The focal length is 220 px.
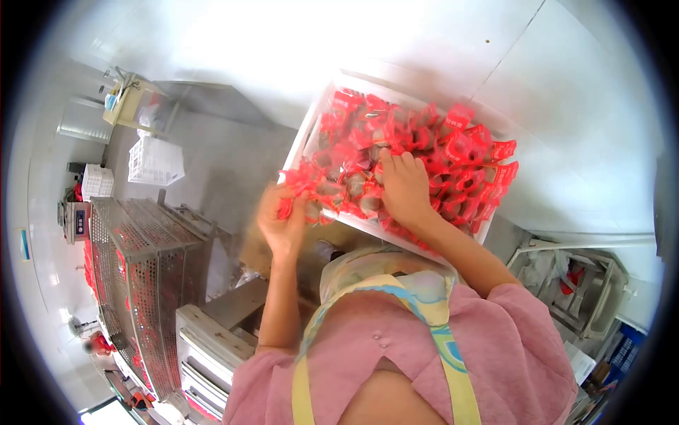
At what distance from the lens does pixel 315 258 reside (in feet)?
3.926

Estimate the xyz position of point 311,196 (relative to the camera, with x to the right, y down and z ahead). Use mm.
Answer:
(-44, -16, 322)

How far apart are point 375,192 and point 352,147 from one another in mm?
140

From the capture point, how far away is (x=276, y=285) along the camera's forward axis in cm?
31.2

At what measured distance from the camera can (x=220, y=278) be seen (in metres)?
1.384

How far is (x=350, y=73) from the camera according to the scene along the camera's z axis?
46.1 cm

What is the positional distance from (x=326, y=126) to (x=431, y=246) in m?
0.390

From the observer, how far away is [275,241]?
0.988 ft

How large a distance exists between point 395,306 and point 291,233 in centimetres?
17.2

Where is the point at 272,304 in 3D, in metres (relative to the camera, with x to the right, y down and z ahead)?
(-0.109, 0.156, 0.312)

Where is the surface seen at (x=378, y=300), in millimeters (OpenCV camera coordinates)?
(47, 118, 254)

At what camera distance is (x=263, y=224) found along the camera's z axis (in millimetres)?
292

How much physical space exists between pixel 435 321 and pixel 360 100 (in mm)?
494

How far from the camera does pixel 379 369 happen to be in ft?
0.521

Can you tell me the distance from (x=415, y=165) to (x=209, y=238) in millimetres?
1026

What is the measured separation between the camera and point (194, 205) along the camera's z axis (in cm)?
148.8

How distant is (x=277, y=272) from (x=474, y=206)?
1.248 feet

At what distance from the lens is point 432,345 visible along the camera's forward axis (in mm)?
164
